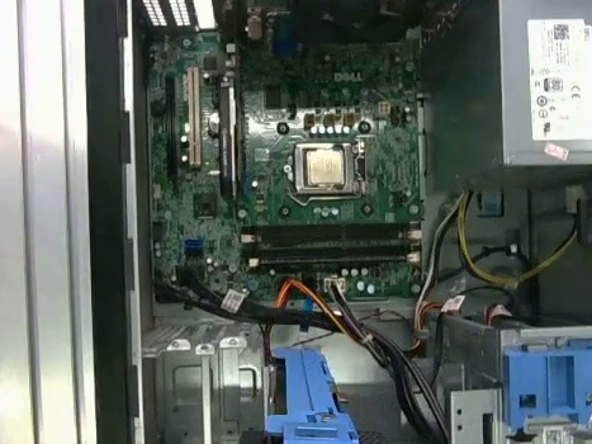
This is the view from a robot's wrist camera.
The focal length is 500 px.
1. Measure how far the blue rail @ (x=311, y=438) and the spot at pixel (x=41, y=294) are from each other.
About 40.3cm, straight-line.
2. depth of the blue rail @ (x=311, y=438)
Roughly 13.3cm.
3. Q: distance between the spot at pixel (x=108, y=23) and the spot at pixel (x=1, y=287)?
I get 28.5cm.
4. Would you say the spot at pixel (x=484, y=443) is behind the spot at pixel (x=5, y=9), depth-wise, from the camera's view? (yes/no)
no
5. Estimate the distance from the camera to the spot at pixel (x=1, y=287).
That's 45.3cm.
6. Depth ordering question: the spot at pixel (x=108, y=23) in front of the spot at pixel (x=247, y=293) relative to the camera? (yes/no)
yes
7. Report the point-to-point distance between the spot at pixel (x=484, y=443) and the spot at pixel (x=5, y=9).
Best guess: 54.4cm.
